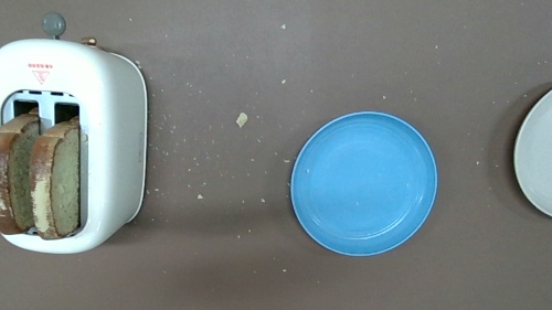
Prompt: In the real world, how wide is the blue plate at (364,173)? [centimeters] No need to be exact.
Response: 20cm

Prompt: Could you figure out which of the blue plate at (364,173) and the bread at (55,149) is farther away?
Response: The blue plate

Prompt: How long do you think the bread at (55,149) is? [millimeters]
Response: 105mm

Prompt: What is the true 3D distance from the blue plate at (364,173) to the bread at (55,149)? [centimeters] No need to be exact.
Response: 40cm

